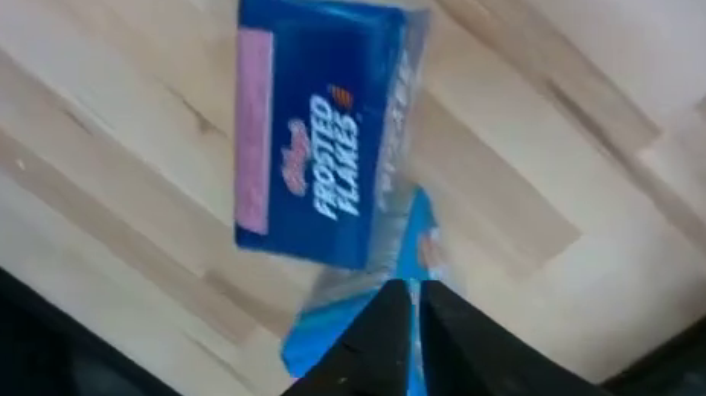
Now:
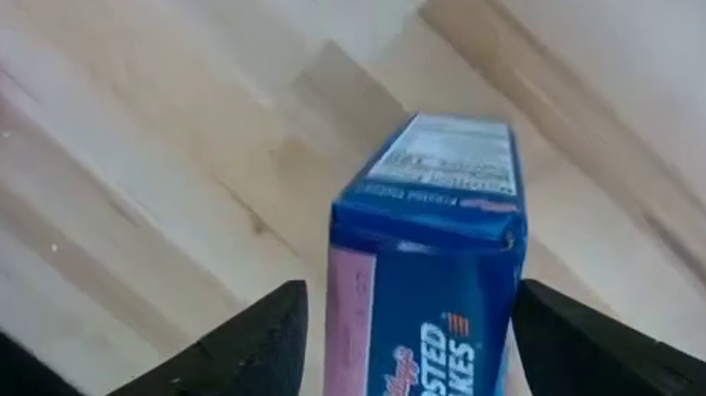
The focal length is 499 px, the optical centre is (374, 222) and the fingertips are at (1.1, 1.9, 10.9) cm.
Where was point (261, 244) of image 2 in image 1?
[208, 143]
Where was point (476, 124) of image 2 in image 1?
[386, 2]
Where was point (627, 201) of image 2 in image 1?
[530, 73]
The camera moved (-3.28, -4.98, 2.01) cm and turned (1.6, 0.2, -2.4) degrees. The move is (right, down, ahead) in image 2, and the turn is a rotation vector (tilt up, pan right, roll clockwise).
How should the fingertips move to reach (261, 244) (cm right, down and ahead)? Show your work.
Same point in image 1: (208, 143)
Lens distortion: small
Corrected for the turn = (208, 143) rotated by (-1.6, -0.2, 2.4) degrees = (210, 150)
Disparity in y = 150 − 244 = -94 px
Pixels from centre = 150 − 222 = -72 px
Depth = (focal length × move down − pixels from centre × move ahead) / disparity = (499 × (-4.98) − (-72) × 2.01) / (-94) = (-2485.02 − (-144.72)) / (-94) = -2340.3 / (-94) = 24.9 cm
Right of the camera = (x − centre x) × depth / focal length = (261 − 374) × 24.9 / 499 = -5.6 cm
Down from the camera = (y − centre y) × depth / focal length = (244 − 222) × 24.9 / 499 = 1.1 cm
From the fingertips = (right, down, depth) − fingertips = (-5.6, 1.1, 24.9) − (1.1, 1.9, 10.9) = (-6.7, -0.8, 14.0) cm
Between the fingers? no
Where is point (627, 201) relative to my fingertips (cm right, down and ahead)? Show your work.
Same point in image 1: (530, 73)
Lens distortion: small
Corrected for the turn = (530, 73) rotated by (-1.6, -0.2, 2.4) degrees = (533, 95)
Disparity in y = 95 − 201 = -106 px
Pixels from centre = 95 − 222 = -127 px
Depth = (focal length × move down − pixels from centre × move ahead) / disparity = (499 × (-4.98) − (-127) × 2.01) / (-106) = (-2485.02 − (-255.27)) / (-106) = -2229.75 / (-106) = 21.0 cm
Right of the camera = (x − centre x) × depth / focal length = (627 − 374) × 21.0 / 499 = 10.6 cm
Down from the camera = (y − centre y) × depth / focal length = (201 − 222) × 21.0 / 499 = -0.9 cm
From the fingertips = (right, down, depth) − fingertips = (10.6, -0.9, 21.0) − (1.1, 1.9, 10.9) = (9.5, -2.8, 10.1) cm
Between the fingers? no
